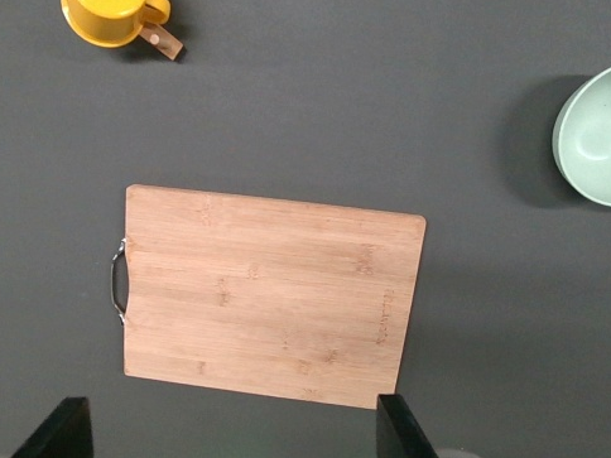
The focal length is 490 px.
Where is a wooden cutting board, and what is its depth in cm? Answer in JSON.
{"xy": [264, 297], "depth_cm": 56.2}
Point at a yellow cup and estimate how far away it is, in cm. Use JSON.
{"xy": [109, 0], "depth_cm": 40.9}
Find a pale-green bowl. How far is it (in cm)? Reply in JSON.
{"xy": [609, 143], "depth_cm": 49.2}
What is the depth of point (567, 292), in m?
0.541
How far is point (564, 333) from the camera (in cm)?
55.3
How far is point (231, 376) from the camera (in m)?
0.593
